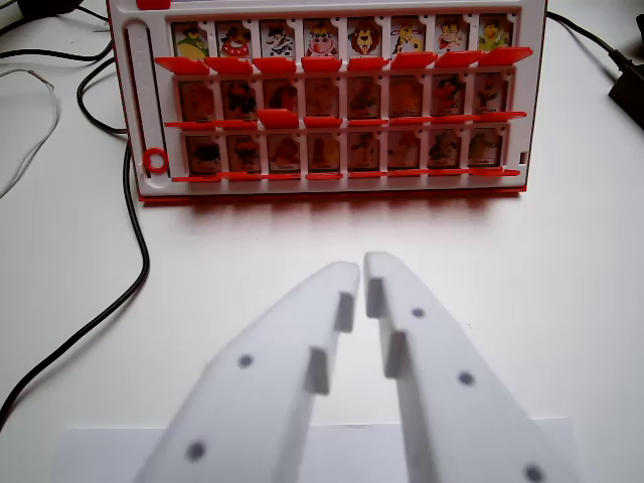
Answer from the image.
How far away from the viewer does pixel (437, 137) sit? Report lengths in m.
Around 0.273 m.

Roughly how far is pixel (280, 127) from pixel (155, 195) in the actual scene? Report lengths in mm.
Around 116 mm.

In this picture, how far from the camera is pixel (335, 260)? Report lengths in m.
Around 0.257 m.

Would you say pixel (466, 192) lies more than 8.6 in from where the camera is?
Yes.

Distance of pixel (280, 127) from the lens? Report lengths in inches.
Around 10.4 in.

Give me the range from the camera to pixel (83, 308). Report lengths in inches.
Around 9.5 in.

